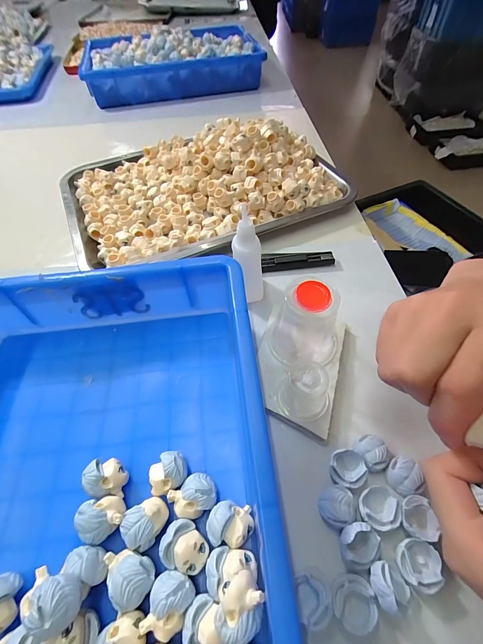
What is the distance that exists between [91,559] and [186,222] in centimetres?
31.4

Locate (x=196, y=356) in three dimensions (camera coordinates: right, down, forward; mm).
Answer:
(-40, 30, 267)

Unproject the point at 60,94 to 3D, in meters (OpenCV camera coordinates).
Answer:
(-0.405, -0.508, 0.669)

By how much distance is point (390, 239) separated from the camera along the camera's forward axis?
649 mm

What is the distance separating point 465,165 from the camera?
174.1cm

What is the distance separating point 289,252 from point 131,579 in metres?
0.302

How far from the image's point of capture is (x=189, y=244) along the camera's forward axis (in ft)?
1.081

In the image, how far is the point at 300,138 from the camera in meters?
0.429

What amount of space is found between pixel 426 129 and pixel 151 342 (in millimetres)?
2524

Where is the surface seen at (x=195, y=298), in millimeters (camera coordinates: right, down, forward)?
(-43, -22, 280)

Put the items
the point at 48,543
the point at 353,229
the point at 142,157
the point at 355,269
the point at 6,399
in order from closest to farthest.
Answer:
the point at 48,543, the point at 6,399, the point at 355,269, the point at 353,229, the point at 142,157

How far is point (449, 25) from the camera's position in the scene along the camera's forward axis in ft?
5.823

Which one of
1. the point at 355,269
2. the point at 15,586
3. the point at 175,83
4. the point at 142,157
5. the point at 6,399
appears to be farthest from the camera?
the point at 175,83

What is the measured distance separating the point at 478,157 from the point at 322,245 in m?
2.067

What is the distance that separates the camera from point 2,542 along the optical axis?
0.194 meters

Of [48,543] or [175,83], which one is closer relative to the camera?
[48,543]

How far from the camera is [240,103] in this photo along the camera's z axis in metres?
0.656

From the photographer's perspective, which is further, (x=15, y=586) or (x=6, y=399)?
(x=6, y=399)

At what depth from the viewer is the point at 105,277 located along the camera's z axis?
247mm

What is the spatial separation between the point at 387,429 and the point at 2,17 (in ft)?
4.274

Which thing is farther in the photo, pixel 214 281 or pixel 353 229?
pixel 353 229

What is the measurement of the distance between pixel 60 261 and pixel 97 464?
0.263 metres
